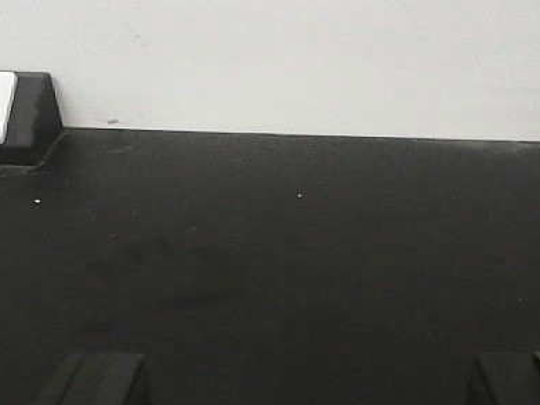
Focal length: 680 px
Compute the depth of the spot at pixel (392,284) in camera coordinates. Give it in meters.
0.580
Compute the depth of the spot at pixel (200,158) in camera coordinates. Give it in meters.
0.760
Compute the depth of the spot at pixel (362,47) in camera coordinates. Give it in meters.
0.736
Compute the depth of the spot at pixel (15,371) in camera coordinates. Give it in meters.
0.509
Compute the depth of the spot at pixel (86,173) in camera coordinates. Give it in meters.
0.736
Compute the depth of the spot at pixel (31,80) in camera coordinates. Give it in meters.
0.773
